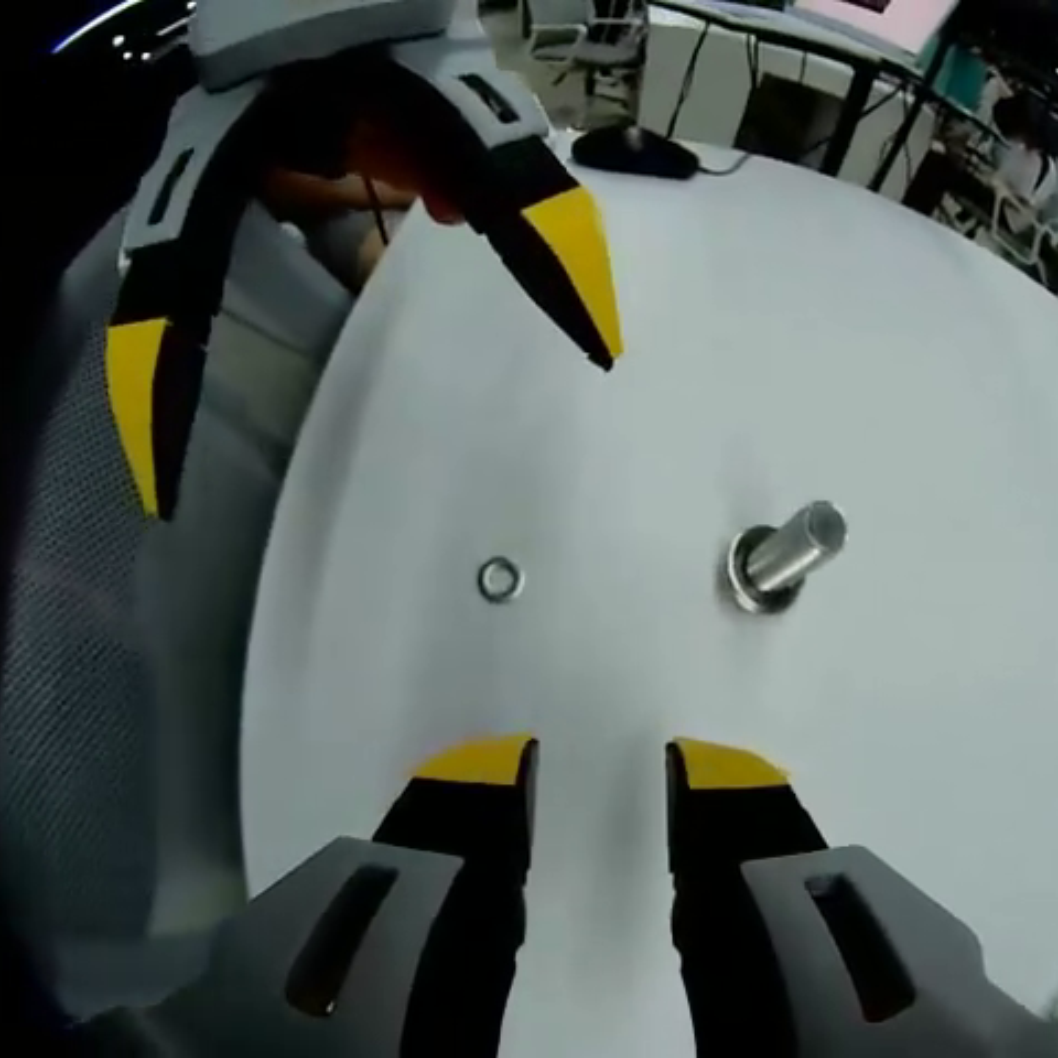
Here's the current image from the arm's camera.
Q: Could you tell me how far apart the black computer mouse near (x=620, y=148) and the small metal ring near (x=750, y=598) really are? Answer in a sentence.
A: The real-world distance between the black computer mouse near (x=620, y=148) and the small metal ring near (x=750, y=598) is approximately 14.8 inches.
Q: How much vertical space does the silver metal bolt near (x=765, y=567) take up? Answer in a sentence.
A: In this pose, the height of the silver metal bolt near (x=765, y=567) is 2.6 inches.
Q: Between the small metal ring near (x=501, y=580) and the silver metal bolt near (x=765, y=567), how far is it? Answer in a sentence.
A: The straight-line distance between the silver metal bolt near (x=765, y=567) and the small metal ring near (x=501, y=580) is 4.1 inches.
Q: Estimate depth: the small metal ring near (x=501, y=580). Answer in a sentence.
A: The distance from the camera to the small metal ring near (x=501, y=580) is 7.5 inches.
